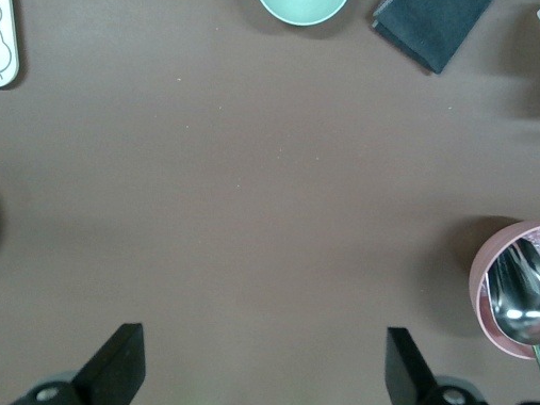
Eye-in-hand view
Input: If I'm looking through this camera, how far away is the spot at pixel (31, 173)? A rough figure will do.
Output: 0.60 m.
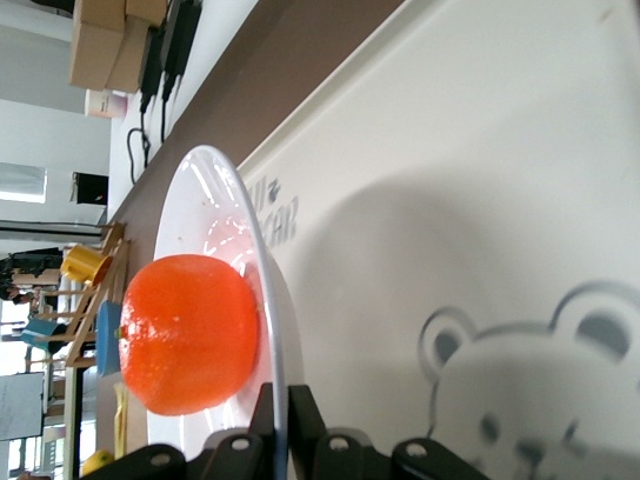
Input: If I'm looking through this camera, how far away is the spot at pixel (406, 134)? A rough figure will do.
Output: 0.24 m.
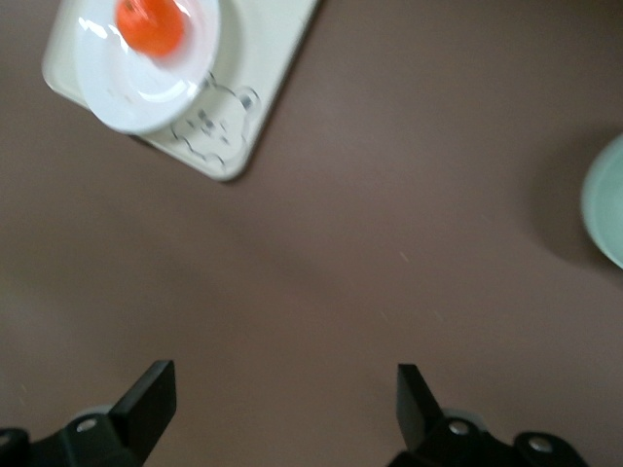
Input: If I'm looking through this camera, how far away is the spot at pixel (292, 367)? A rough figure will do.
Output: 0.42 m.
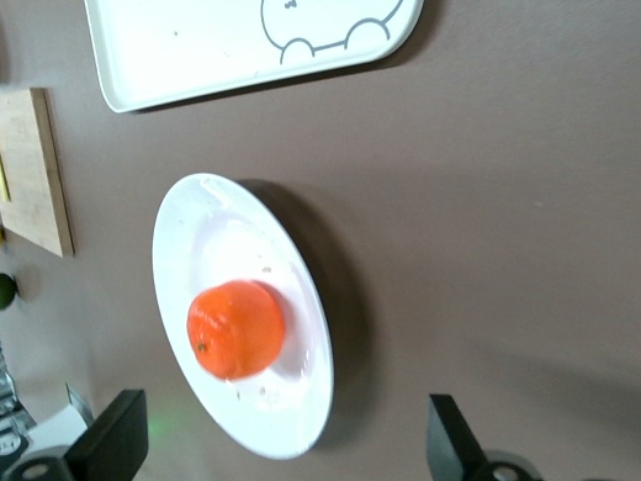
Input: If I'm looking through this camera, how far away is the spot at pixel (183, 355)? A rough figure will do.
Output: 0.46 m.
